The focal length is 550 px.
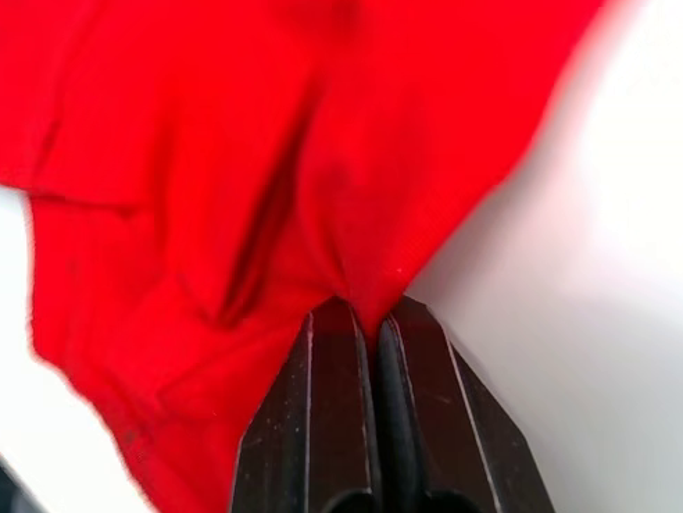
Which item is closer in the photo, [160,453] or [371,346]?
[371,346]

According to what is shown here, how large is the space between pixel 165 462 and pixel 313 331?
6.7 centimetres

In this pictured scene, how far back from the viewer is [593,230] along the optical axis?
8.5 cm

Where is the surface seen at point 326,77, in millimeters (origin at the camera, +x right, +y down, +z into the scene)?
(-3, -32, 96)

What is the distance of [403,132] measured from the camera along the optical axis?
0.08m

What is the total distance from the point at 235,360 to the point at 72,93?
102mm

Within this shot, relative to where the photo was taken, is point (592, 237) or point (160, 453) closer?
point (592, 237)

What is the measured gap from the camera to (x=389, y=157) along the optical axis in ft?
0.28

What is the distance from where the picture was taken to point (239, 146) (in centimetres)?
11.1

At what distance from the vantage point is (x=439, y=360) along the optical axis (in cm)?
7.1

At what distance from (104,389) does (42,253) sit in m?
0.06

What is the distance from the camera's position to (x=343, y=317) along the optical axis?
0.08 metres

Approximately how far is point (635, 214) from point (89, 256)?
0.425 feet

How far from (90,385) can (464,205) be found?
0.11 metres

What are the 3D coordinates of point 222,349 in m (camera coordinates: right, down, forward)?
(-0.024, 0.019, 0.110)

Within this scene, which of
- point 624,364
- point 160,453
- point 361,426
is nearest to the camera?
point 361,426

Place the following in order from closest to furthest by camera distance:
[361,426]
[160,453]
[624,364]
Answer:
1. [361,426]
2. [624,364]
3. [160,453]

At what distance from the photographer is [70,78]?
0.519 ft

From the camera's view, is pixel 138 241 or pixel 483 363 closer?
pixel 483 363

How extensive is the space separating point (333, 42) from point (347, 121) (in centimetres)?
1.7

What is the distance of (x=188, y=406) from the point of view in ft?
0.36

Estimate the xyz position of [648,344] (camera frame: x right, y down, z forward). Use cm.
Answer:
(4.6, 1.3, 8.1)

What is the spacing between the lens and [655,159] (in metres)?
0.08
